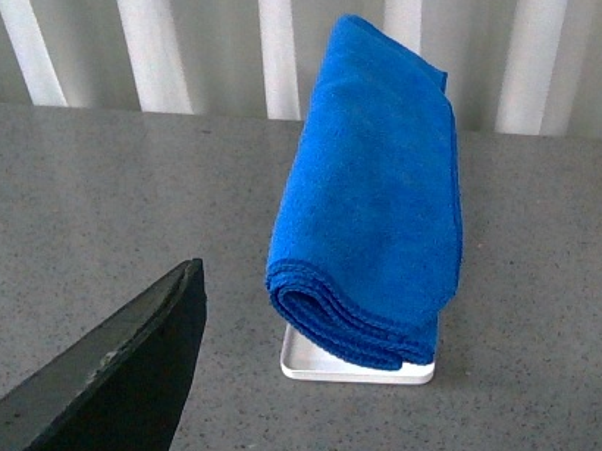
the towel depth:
0.316 meters.
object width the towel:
0.109 meters.
